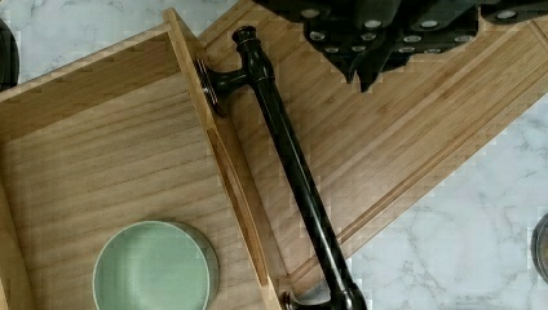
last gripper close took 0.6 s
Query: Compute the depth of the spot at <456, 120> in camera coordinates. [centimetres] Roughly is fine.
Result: 42 cm
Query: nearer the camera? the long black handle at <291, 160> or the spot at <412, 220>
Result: the long black handle at <291, 160>
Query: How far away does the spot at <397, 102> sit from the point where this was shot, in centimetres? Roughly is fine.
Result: 43 cm
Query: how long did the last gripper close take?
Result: It took 0.6 s.
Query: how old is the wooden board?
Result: Can't tell its age from the photo.
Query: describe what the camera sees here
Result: A wooden drawer or box with a glossy black handle and a round green bowl inside, beside a wooden board on a marbled surface, with a black gripper at the top.
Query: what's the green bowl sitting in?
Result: The green bowl is in the wooden drawer or box.
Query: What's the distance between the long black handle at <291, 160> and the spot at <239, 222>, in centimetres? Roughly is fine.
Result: 7 cm
